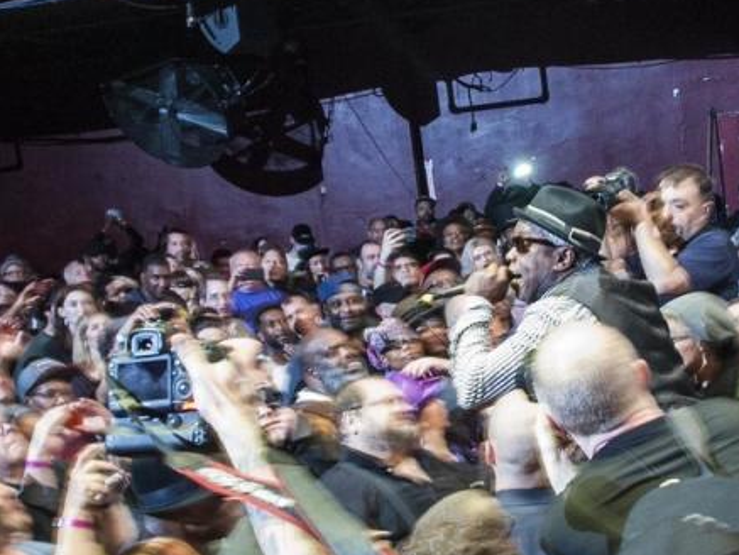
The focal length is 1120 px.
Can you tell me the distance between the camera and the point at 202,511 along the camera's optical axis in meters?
2.85

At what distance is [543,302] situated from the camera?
3.04m

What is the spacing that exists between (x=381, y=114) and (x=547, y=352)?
9.31 meters

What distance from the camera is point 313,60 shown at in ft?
37.7

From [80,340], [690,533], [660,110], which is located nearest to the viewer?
[690,533]

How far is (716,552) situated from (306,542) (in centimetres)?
58

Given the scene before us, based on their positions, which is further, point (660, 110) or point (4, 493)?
point (660, 110)

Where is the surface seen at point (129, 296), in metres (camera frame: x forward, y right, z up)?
(7.17, -1.45, -0.12)

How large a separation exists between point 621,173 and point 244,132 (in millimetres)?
7678

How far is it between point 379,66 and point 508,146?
4.98 feet

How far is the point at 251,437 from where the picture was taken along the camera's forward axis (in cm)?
186

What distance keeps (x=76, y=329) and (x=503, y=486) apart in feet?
12.3

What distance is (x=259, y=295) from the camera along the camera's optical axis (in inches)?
266

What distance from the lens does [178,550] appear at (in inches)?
83.5

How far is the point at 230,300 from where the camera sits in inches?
273

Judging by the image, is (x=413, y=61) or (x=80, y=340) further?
(x=413, y=61)

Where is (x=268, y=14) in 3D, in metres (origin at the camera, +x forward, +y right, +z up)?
(9.96, -0.85, 2.27)

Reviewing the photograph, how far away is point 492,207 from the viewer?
393 inches

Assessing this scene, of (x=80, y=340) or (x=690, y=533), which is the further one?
(x=80, y=340)

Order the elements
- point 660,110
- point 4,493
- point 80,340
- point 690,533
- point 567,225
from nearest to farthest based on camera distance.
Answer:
1. point 690,533
2. point 4,493
3. point 567,225
4. point 80,340
5. point 660,110

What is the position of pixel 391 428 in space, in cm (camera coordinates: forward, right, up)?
(293, 6, -39)

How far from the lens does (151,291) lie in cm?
776

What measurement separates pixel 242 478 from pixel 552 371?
773mm
